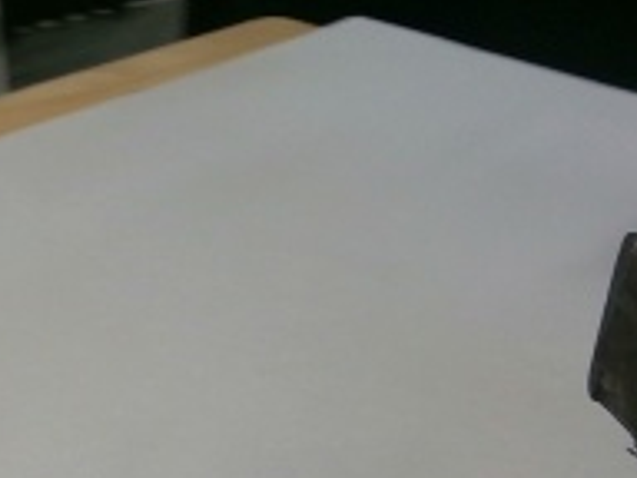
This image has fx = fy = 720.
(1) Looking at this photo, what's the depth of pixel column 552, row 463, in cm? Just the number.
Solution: 27.9
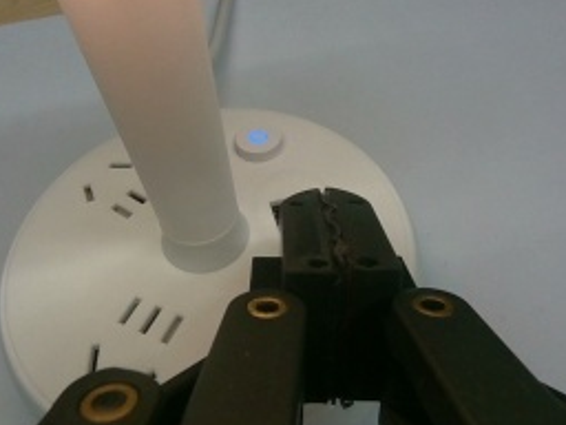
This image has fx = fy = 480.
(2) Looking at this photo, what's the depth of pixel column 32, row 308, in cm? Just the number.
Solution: 12.8
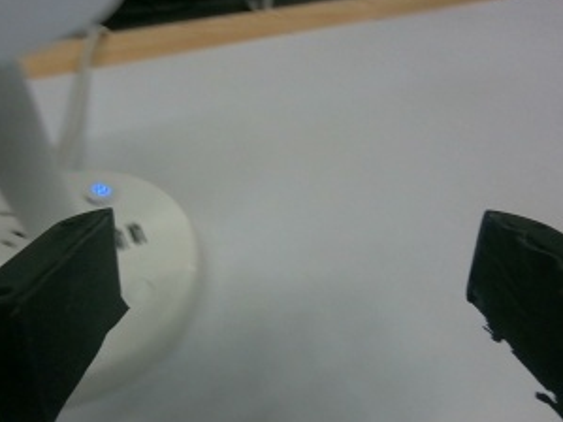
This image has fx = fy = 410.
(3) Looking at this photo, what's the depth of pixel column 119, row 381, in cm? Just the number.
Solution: 16.5
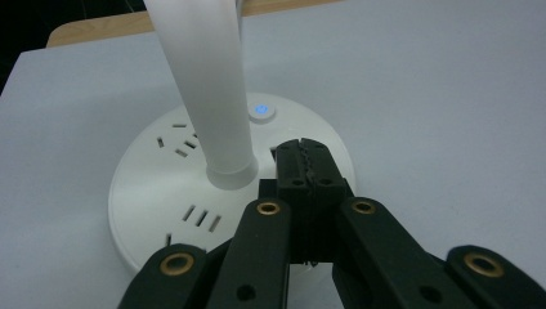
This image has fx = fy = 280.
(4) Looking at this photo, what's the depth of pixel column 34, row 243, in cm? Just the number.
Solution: 14.8
